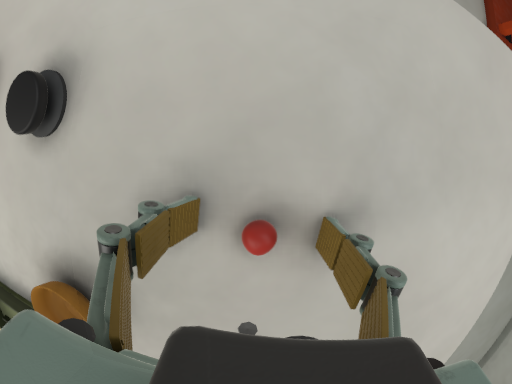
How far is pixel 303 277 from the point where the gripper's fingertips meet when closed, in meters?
0.078

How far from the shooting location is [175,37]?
0.173m

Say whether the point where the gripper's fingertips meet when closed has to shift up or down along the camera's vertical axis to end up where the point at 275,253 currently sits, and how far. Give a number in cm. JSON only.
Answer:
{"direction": "down", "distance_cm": 2.7}

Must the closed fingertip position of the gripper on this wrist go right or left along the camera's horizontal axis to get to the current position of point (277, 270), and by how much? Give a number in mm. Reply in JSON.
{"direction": "right", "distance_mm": 20}

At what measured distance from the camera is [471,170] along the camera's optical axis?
0.204 meters

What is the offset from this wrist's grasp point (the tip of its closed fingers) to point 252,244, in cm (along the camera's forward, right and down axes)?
(-1.4, -0.4, 1.1)

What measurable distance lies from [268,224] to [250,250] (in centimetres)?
2.6

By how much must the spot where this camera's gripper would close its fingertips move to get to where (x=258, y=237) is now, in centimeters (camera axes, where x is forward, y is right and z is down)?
(-1.5, 0.1, 0.5)

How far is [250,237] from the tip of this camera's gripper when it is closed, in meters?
0.016

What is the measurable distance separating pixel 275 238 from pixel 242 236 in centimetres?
2.7

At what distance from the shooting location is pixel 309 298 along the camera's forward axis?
23.8cm

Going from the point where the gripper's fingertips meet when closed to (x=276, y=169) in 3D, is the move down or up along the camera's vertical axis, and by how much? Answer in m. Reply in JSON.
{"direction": "up", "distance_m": 0.050}

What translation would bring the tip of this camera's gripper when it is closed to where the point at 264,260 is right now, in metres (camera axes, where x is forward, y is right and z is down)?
(0.022, 0.007, 0.035)

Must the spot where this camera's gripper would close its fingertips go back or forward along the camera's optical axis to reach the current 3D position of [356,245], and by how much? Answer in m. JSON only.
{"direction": "back", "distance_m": 0.038}

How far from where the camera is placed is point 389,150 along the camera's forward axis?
200 mm

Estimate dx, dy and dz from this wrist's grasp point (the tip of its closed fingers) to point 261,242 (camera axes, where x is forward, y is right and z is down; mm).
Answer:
(-16, 4, 9)

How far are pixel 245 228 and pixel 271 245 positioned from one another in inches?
1.00

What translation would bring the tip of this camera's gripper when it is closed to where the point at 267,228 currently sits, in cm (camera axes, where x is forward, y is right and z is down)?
(-1.1, 0.8, -0.2)

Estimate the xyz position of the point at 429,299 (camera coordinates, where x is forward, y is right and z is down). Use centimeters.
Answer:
(24.8, 23.9, 14.8)

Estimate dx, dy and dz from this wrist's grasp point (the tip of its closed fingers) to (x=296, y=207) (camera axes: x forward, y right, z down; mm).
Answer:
(9, 35, -17)
